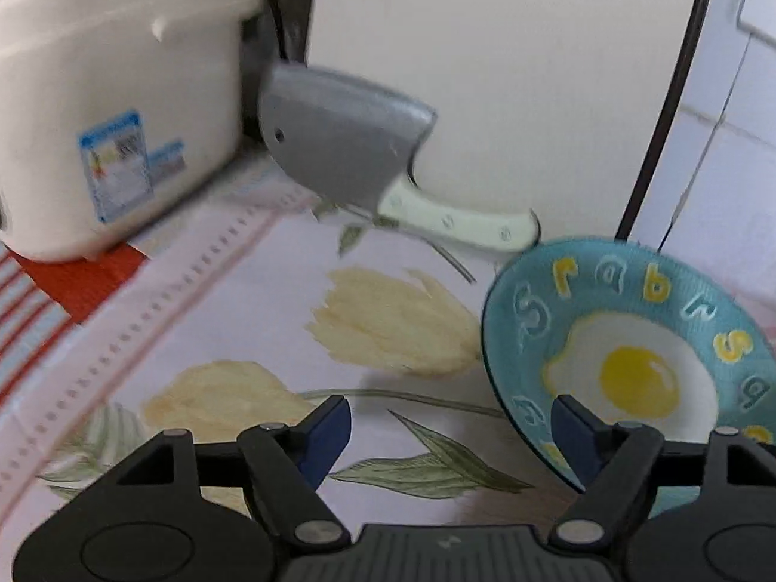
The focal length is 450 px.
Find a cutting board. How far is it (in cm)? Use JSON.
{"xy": [542, 42], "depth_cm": 24.3}
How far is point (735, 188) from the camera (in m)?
0.29
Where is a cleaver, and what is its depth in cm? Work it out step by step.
Location: (346, 136)
Edges: (381, 216), (421, 102)
Apparent span = √((421 − 381)² + (216 − 102)²) = 121 px
Real span ≈ 8.6 cm
Depth = focal length × real span / apparent span = 450 × 8.6 / 121 = 32.0 cm
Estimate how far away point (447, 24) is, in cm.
25.6
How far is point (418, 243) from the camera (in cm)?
29.9
